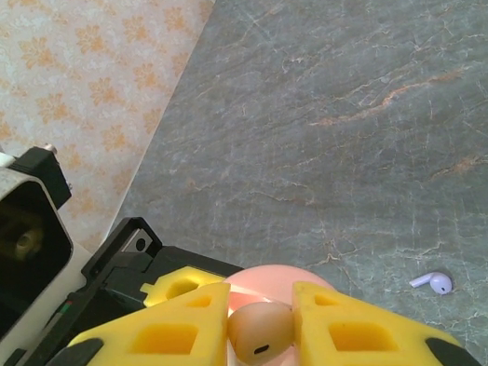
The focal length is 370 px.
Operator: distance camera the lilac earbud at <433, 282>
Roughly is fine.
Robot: Approximately 29 cm.
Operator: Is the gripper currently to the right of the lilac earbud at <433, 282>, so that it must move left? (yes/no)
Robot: No.
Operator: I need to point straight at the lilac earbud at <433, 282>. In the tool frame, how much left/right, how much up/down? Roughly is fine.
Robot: Right 14 cm; down 14 cm.
